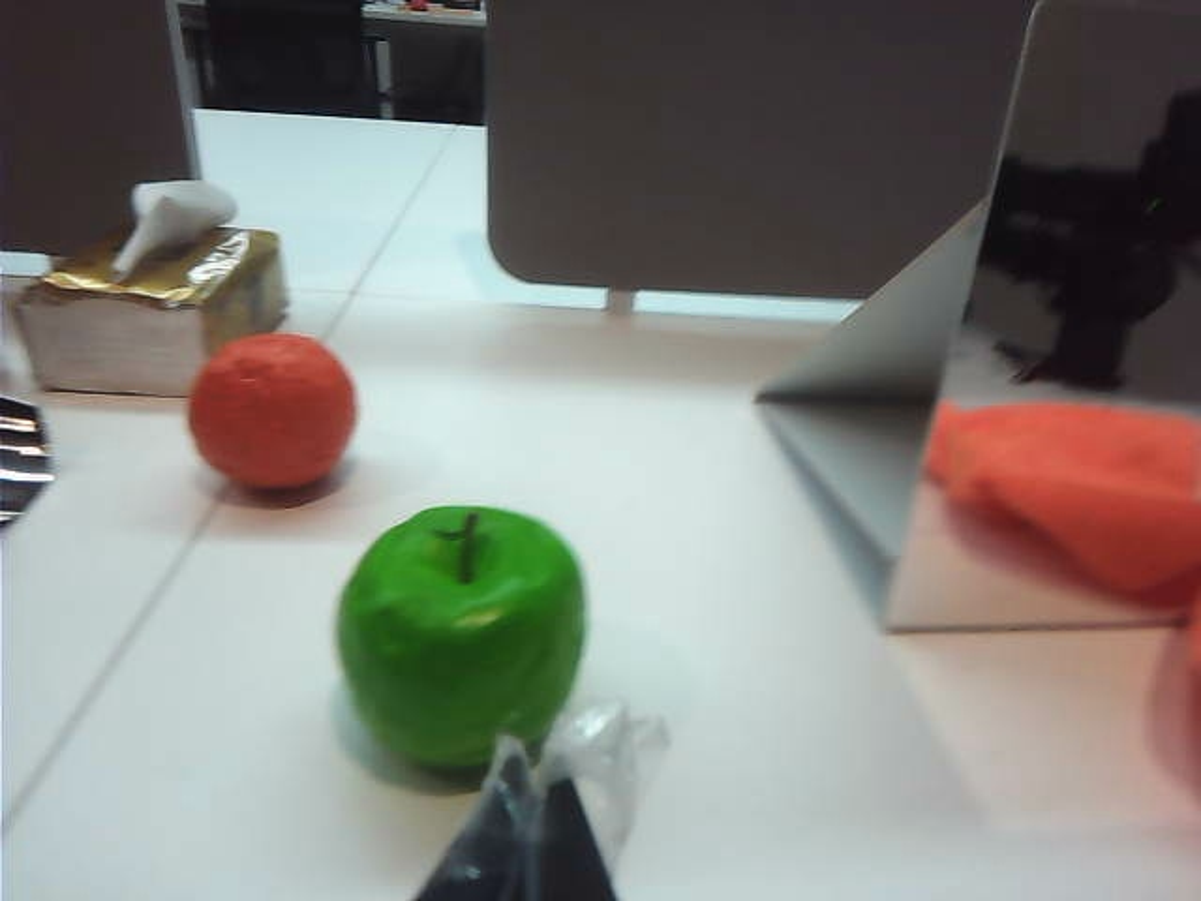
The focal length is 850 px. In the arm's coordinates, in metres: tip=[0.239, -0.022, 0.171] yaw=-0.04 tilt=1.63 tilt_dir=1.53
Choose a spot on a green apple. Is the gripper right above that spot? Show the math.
Green apple: pixel (464, 633)
Where the gripper would land: below the image
Error right in the image: about -0.032 m
Error up in the image: about 0.128 m
Image right, in the arm's axes = (cos(yaw), sin(yaw)) = (cos(-0.04), sin(-0.04)) = (0.999, -0.040)
Image up, in the arm's axes = (-sin(yaw), cos(yaw)) = (0.040, 0.999)
Move = error right * image right + error up * image up = -0.032 * (0.999, -0.040) + 0.128 * (0.040, 0.999) = (-0.027, 0.129) m
New position = tip + move = (0.239, -0.022) + (-0.027, 0.129) = (0.212, 0.107) m
Length of the move = sqrt((-0.027)^2 + 0.129^2) = 0.132 m
Lined up (within 0.02 m)? 0.132 >= 0.02, so no
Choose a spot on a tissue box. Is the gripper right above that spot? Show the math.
Tissue box: pixel (152, 310)
Where the gripper would land: below the image
Error right in the image: about -0.239 m
Error up in the image: about 0.374 m
Image right, in the arm's axes = (cos(yaw), sin(yaw)) = (cos(-0.04), sin(-0.04)) = (0.999, -0.040)
Image up, in the arm's axes = (-sin(yaw), cos(yaw)) = (0.040, 0.999)
Move = error right * image right + error up * image up = -0.239 * (0.999, -0.040) + 0.374 * (0.040, 0.999) = (-0.224, 0.383) m
New position = tip + move = (0.239, -0.022) + (-0.224, 0.383) = (0.015, 0.361) m
Length of the move = sqrt((-0.224)^2 + 0.383^2) = 0.444 m
Lined up (within 0.02 m)? 0.444 >= 0.02, so no
